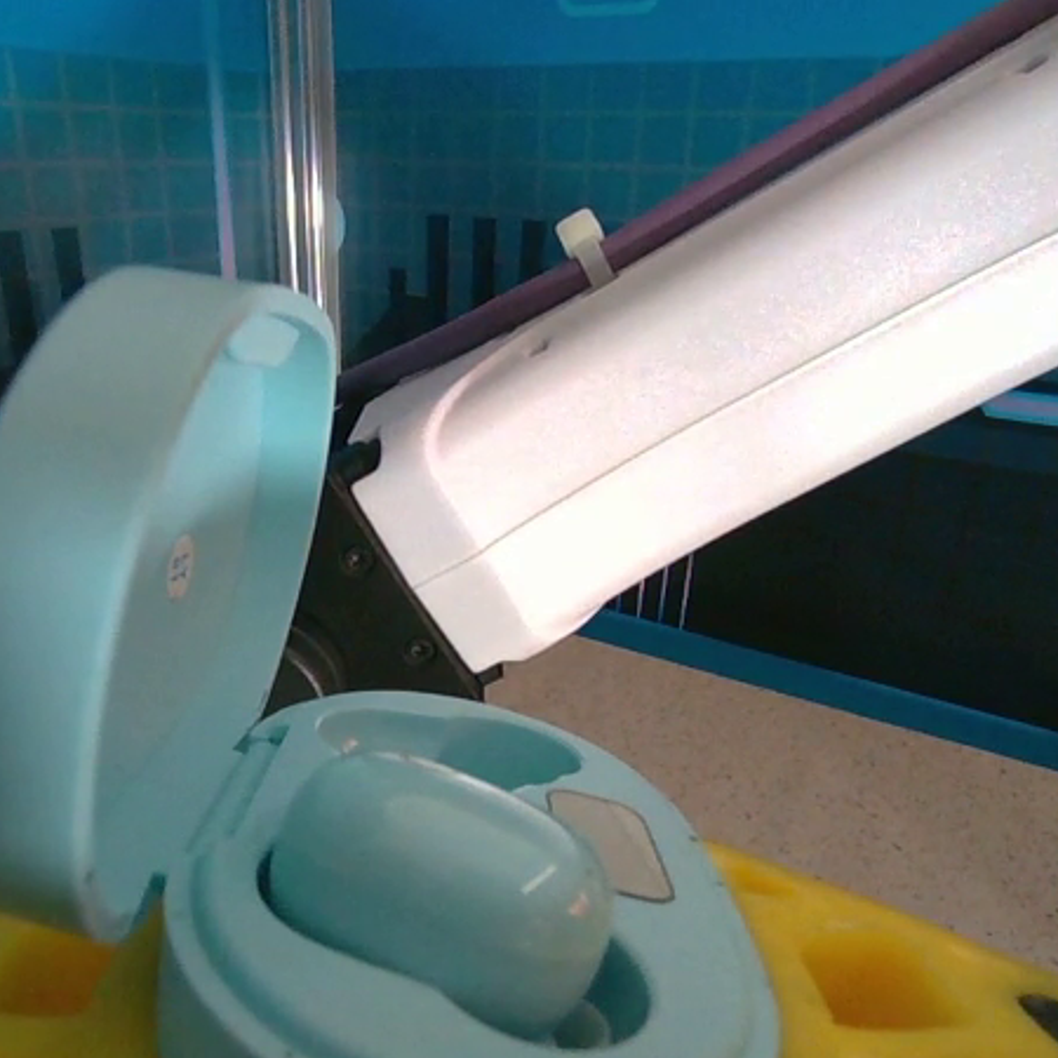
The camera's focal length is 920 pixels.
Suppose the image is cut in two down the middle and only the right piece is saved. Is the part of the charging case @ (149, 452) in the saved piece? no
In a selfie-style mirrored version of this photo, is the charging case @ (149, 452) on the right side? yes
Which way do you tap the teal earbud @ (414, 868), right or left in this view, to open the gap between it and the lid? right
In a pixel editor, which arrow, right or left, would you hold to drag a marker placed on the lid over to the teal earbud @ (414, 868)? right
